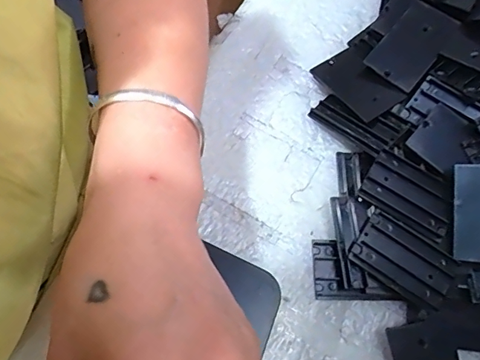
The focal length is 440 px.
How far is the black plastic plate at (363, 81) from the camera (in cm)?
29.6
